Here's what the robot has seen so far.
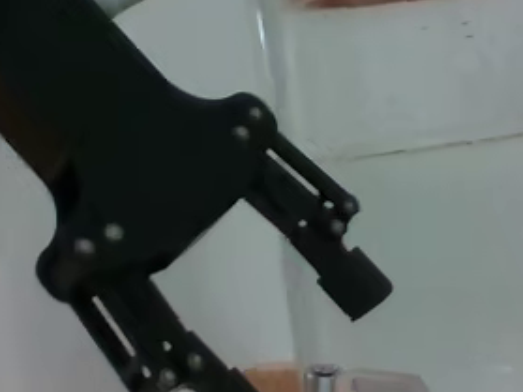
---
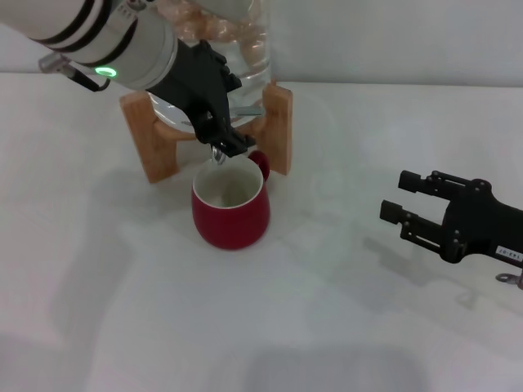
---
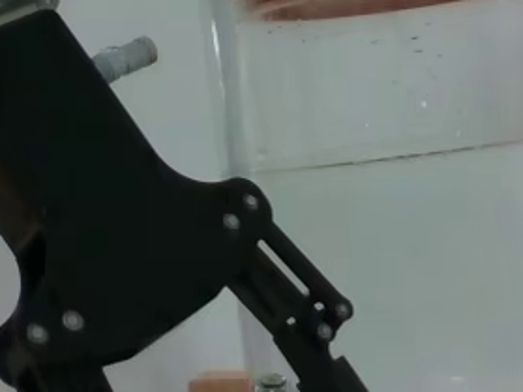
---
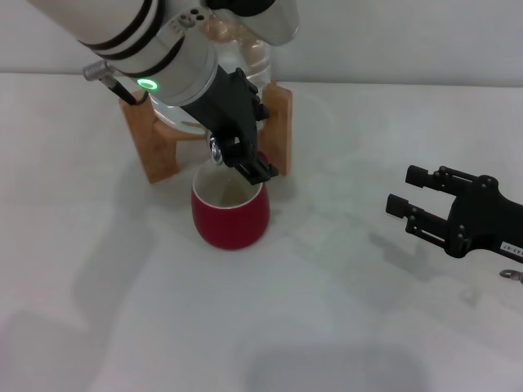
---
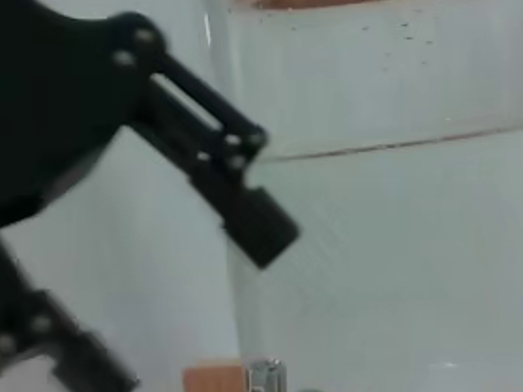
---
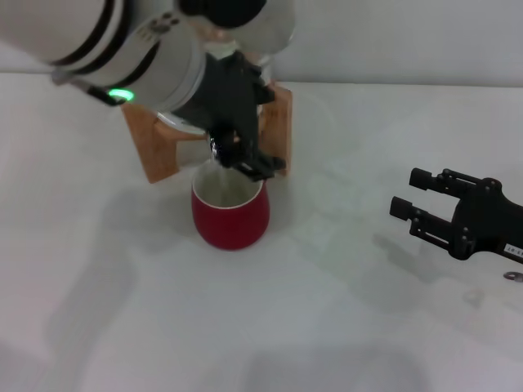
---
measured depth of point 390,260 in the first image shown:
39.2 cm
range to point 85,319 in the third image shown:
29.4 cm
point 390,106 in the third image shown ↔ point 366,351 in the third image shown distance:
8.5 cm
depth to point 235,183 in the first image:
33.0 cm
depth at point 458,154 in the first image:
38.0 cm
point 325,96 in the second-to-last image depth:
39.4 cm
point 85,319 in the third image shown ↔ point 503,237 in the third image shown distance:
15.7 cm
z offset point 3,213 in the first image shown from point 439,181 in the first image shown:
94.2 cm
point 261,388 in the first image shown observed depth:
48.1 cm
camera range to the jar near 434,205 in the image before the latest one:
38.7 cm
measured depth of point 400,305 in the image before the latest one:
39.2 cm
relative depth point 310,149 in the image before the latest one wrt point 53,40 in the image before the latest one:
9.5 cm
